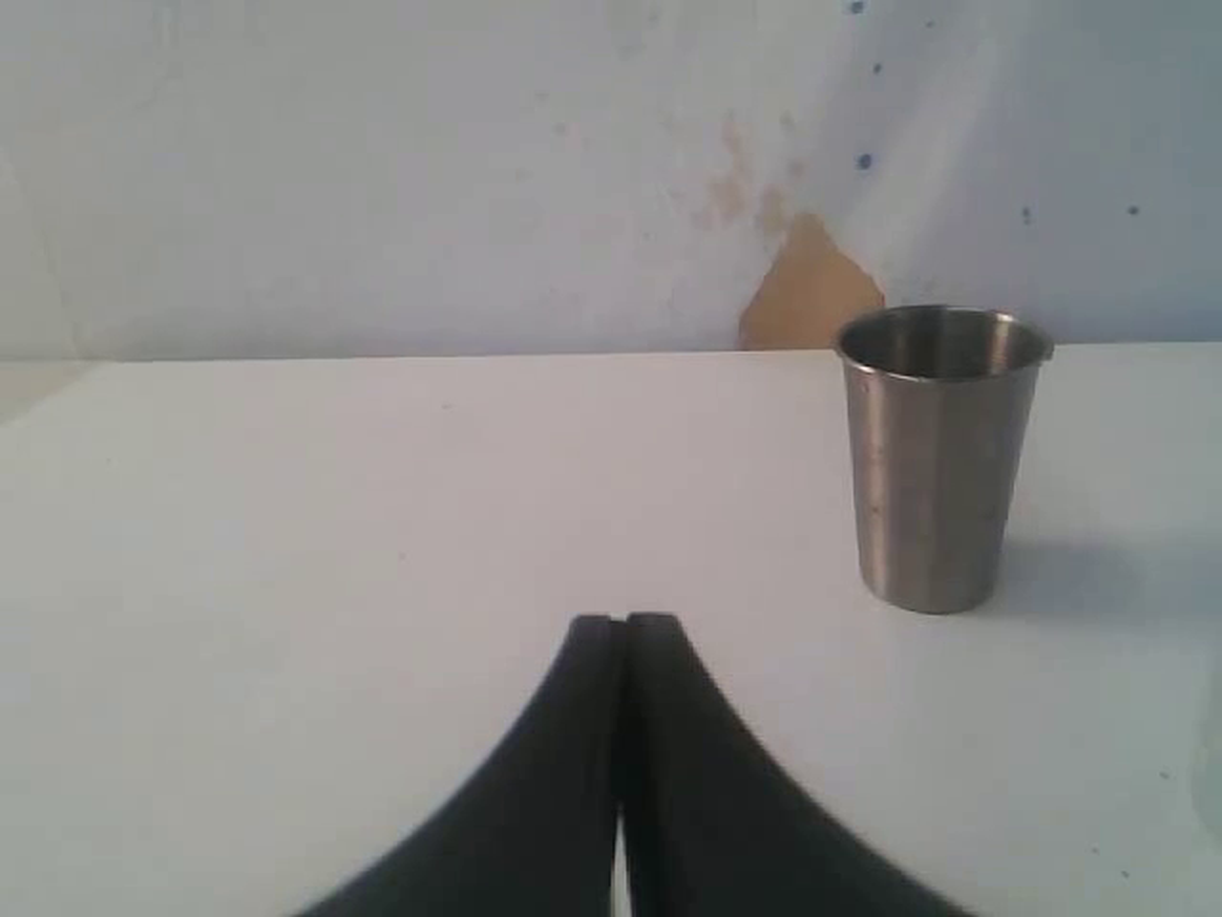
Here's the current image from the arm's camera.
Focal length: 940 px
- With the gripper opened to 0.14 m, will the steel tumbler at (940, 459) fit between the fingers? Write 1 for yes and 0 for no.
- 1
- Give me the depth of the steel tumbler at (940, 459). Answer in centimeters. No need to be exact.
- Approximately 39 cm.
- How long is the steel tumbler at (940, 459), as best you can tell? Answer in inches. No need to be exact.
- Approximately 6 in.
